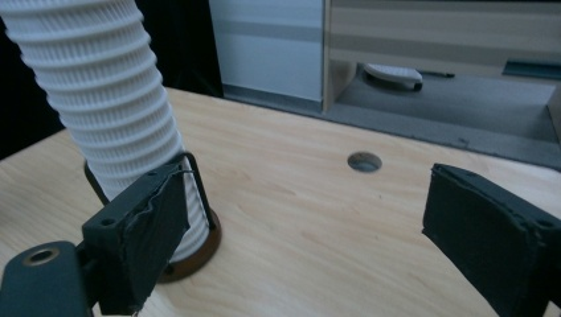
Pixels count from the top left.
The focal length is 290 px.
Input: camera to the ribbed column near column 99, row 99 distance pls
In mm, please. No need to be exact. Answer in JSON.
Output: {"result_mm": 190}
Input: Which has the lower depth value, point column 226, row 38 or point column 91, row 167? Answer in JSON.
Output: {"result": "point column 91, row 167"}
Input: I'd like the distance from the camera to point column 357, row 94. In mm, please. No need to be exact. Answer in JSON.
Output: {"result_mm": 1907}
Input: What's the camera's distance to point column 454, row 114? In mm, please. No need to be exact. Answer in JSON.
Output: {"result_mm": 1642}
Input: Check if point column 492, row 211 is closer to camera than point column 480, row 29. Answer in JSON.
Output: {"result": true}
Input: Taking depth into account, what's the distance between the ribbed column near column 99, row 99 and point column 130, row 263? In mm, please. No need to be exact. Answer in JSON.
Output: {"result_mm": 166}
